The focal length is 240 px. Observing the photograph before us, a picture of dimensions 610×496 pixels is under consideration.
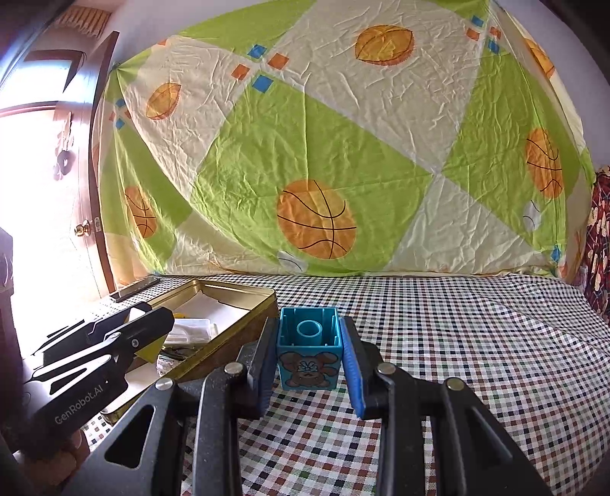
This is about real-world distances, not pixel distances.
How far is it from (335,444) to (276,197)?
420 mm

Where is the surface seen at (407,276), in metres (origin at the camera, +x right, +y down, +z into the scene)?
(0.205, 0.028, 0.450)

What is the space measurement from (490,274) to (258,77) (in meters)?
0.649

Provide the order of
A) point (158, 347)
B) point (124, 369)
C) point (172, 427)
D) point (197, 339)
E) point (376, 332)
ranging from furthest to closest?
point (376, 332), point (197, 339), point (158, 347), point (124, 369), point (172, 427)

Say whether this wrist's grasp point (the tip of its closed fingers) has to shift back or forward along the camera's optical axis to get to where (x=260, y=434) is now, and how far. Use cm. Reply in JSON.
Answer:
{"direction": "forward", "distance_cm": 3.0}

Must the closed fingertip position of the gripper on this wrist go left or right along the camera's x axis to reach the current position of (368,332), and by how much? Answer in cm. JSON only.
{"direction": "right", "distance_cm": 8.1}

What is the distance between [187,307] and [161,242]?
0.977ft

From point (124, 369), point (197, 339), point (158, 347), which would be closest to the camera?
point (124, 369)

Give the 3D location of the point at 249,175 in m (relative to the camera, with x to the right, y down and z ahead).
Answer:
(-0.120, -0.180, 0.450)

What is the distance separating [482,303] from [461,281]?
0.293 feet

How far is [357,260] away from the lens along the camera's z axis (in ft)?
1.503

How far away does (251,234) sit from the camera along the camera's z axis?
50.1 cm

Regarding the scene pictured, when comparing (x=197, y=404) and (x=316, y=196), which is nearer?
(x=197, y=404)

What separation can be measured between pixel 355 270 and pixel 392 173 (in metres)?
0.207

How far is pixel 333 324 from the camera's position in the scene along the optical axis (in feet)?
0.416

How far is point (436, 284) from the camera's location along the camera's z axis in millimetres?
406

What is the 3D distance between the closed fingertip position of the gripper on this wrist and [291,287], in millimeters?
344

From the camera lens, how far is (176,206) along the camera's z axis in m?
0.533

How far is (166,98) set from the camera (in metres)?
0.427

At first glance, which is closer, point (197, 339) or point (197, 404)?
point (197, 404)

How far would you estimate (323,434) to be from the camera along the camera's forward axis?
158mm

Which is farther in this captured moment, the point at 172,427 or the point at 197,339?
the point at 197,339

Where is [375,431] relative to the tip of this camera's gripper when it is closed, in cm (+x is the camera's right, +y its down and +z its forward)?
(5.6, 10.5, 2.4)

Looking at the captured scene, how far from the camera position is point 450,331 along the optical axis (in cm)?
26.7

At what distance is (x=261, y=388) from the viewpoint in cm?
7.2

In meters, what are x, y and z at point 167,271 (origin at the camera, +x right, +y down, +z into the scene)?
(-0.396, 0.026, 0.581)

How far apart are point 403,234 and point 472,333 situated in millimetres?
228
